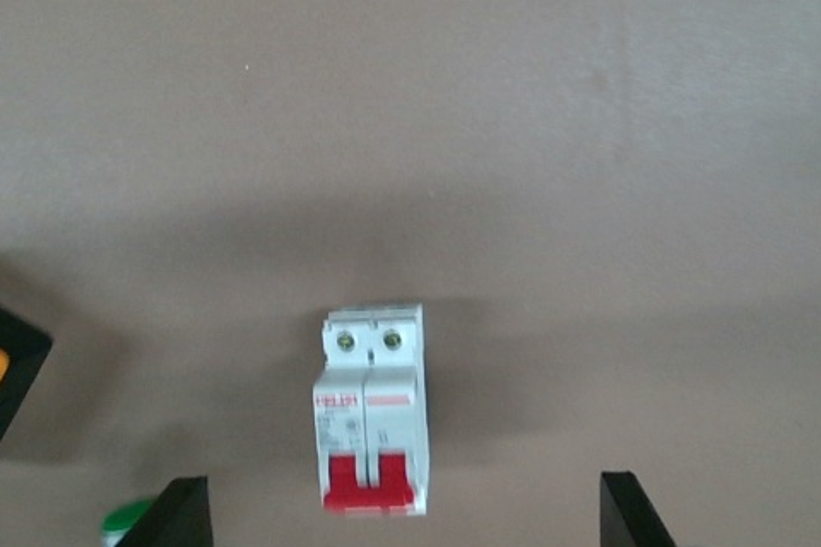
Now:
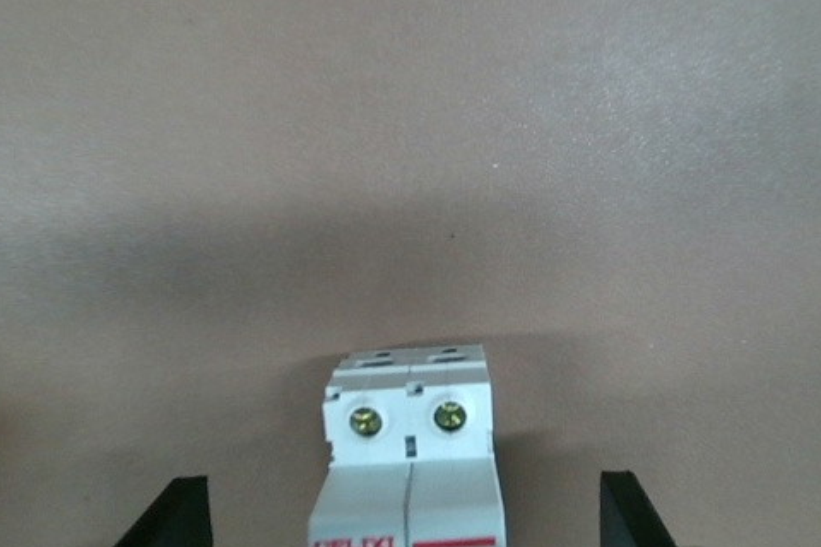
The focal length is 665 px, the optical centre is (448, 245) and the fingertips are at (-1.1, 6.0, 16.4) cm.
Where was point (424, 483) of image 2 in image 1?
[377, 374]
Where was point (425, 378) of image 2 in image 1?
[380, 319]
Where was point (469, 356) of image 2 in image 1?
[410, 308]
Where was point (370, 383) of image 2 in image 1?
[349, 321]
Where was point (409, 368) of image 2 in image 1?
[372, 313]
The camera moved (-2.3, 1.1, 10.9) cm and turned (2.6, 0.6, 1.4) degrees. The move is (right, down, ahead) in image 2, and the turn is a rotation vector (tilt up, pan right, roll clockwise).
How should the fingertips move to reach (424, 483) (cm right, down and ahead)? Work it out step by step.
Match in image 1: (377, 374)
Lens distortion: small
Corrected for the turn = (377, 374) rotated by (-2.6, -0.6, -1.4) degrees = (373, 408)
Disparity in y = 408 - 483 = -75 px
Pixels from centre = 408 - 245 = 163 px
Depth = (focal length * move down - pixels from centre * move ahead) / disparity = (665 * 1.1 - 163 * 10.9) / (-75) = (731.5 - 1776.7) / (-75) = -1045.2 / (-75) = 13.9 cm
Right of the camera = (x - centre x) * depth / focal length = (424 - 448) * 13.9 / 665 = -0.5 cm
Down from the camera = (y - centre y) * depth / focal length = (483 - 245) * 13.9 / 665 = 5.0 cm
From the fingertips = (right, down, depth) - fingertips = (-0.5, 5.0, 13.9) - (-1.1, 6.0, 16.4) = (0.6, -1.0, -2.5) cm
Between the fingers? maybe
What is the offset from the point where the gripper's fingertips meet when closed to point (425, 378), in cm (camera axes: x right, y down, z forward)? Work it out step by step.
Match in image 1: (380, 319)
Lens distortion: small
Corrected for the turn = (380, 319) rotated by (-2.6, -0.6, -1.4) degrees = (375, 352)
Disparity in x = 375 - 425 = -50 px
Pixels from centre = 375 - 448 = -73 px
Depth = (focal length * move right - pixels from centre * move ahead) / disparity = (665 * (-2.3) - (-73) * 10.9) / (-50) = (-1529.5 - (-795.7)) / (-50) = -733.8 / (-50) = 14.7 cm
Right of the camera = (x - centre x) * depth / focal length = (425 - 448) * 14.7 / 665 = -0.5 cm
Down from the camera = (y - centre y) * depth / focal length = (378 - 245) * 14.7 / 665 = 2.9 cm
From the fingertips = (right, down, depth) - fingertips = (-0.5, 2.9, 14.7) - (-1.1, 6.0, 16.4) = (0.6, -3.1, -1.7) cm
Between the fingers? no
